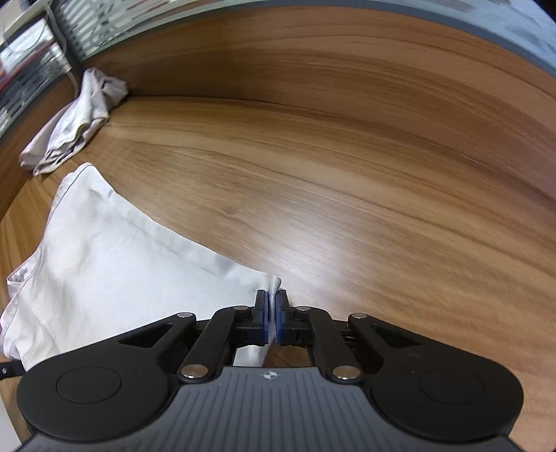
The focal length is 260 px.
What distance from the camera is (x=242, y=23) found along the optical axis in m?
0.21

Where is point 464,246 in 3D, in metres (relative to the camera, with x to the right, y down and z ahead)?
(0.153, 0.009, 0.158)

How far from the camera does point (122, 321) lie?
0.553 feet

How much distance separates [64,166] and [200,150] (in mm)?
341

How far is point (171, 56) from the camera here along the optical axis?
297 millimetres

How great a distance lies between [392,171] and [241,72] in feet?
0.70

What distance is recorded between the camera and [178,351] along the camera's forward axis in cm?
7.0

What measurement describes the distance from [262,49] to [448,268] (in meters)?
0.28

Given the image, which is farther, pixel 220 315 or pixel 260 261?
pixel 260 261

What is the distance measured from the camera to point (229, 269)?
0.571 feet

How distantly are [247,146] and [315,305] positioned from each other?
17.5 centimetres

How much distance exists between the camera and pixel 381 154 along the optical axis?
0.712 ft

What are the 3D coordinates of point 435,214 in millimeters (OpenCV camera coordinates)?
(135, -16, 176)

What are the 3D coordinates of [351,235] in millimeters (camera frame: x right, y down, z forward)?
(63, 0, 186)

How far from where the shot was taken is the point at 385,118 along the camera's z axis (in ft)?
0.75

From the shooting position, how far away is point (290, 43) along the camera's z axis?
0.21 m

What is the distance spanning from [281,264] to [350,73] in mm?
193

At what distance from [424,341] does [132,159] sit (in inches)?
14.14

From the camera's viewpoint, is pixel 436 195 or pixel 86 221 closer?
pixel 436 195

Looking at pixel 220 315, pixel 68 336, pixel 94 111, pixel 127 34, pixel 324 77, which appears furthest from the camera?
pixel 94 111

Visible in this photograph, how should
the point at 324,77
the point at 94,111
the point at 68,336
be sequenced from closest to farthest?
the point at 68,336, the point at 324,77, the point at 94,111

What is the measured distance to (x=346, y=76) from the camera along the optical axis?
8.43 inches

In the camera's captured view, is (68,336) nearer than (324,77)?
Yes
